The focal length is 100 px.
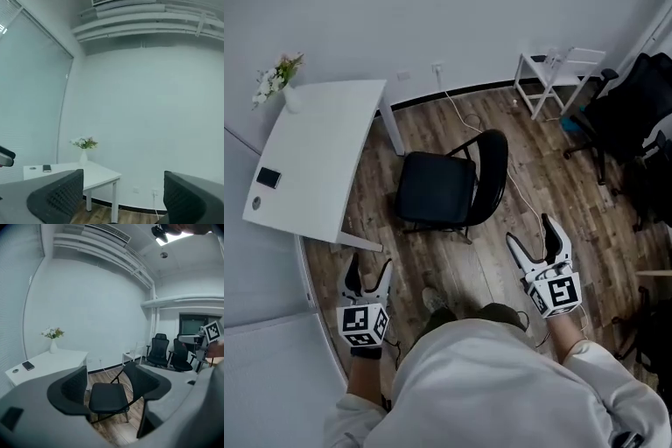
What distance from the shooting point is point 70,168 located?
0.994 m

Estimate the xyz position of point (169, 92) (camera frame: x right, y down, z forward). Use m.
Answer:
(0.804, -0.296, 1.334)

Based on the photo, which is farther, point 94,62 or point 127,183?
point 94,62

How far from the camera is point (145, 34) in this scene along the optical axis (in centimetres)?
170.3

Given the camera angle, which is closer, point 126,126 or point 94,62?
point 126,126

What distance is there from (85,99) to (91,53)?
1006mm

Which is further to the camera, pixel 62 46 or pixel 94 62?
pixel 94 62

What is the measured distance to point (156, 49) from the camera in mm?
1547

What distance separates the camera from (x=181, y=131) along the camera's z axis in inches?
45.96

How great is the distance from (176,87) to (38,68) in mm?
1835

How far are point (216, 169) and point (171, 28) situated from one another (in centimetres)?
217.5

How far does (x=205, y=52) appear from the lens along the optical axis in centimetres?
125.1

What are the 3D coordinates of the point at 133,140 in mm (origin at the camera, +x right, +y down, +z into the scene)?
(288, 385, 1354)

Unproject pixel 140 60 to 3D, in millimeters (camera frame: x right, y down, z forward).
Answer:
(451, -865, 1597)

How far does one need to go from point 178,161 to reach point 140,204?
81.3cm

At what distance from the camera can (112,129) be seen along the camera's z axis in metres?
1.489

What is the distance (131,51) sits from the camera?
1.687m

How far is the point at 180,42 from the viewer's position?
1.442 m

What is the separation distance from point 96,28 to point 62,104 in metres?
1.379

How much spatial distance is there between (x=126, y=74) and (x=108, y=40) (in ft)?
3.129

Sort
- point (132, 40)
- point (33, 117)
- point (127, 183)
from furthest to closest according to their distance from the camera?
point (132, 40) → point (127, 183) → point (33, 117)

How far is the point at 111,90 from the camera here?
5.374ft

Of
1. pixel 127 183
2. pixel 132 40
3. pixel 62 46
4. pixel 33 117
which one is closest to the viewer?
pixel 33 117
